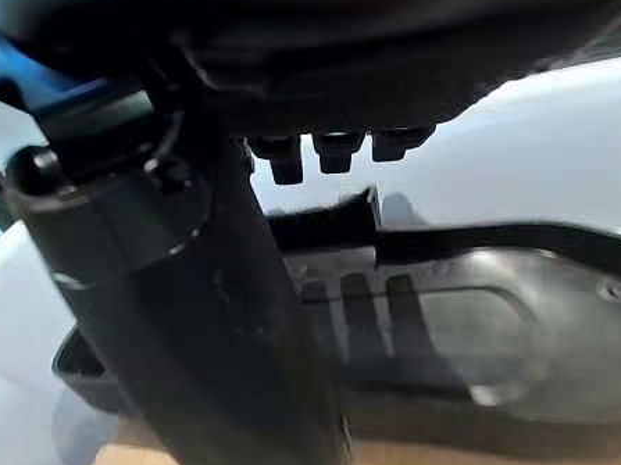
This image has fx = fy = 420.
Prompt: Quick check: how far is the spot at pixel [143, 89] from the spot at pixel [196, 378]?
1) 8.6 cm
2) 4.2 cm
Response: 2

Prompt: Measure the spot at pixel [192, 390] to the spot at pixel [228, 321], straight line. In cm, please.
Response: 1.4 cm.

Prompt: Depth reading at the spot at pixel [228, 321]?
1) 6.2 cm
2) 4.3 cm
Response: 1

